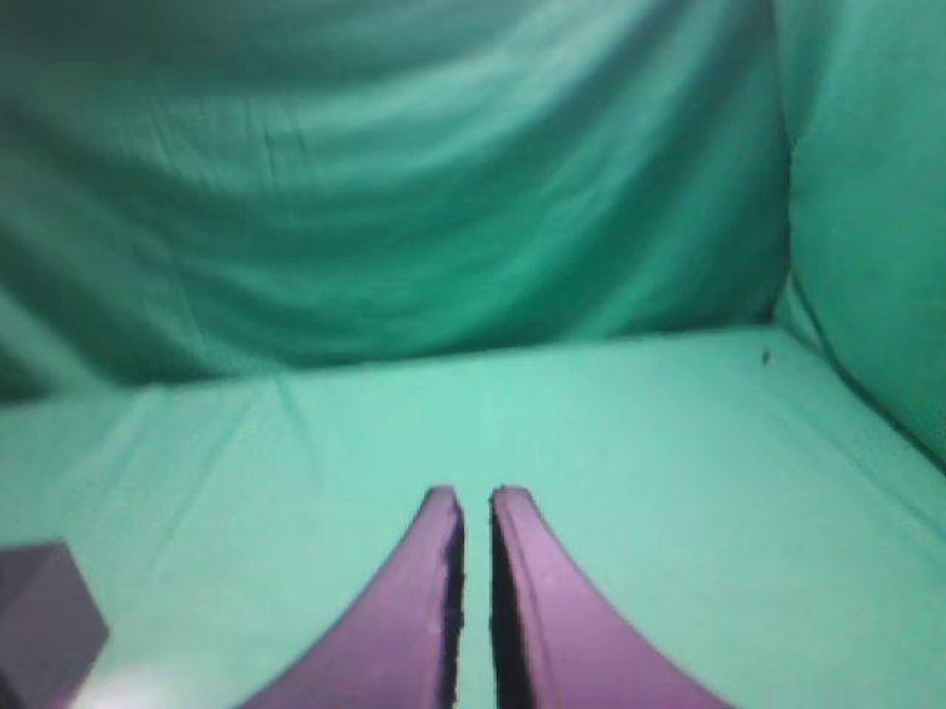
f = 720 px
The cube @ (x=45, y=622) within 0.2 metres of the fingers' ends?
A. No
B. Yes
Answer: A.
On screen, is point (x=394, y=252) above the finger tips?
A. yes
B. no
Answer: A.
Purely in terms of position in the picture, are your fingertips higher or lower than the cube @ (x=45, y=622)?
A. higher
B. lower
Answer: A.
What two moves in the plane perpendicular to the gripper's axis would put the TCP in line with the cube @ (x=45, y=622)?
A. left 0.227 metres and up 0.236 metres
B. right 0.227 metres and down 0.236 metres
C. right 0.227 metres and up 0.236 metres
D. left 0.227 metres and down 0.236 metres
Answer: D.
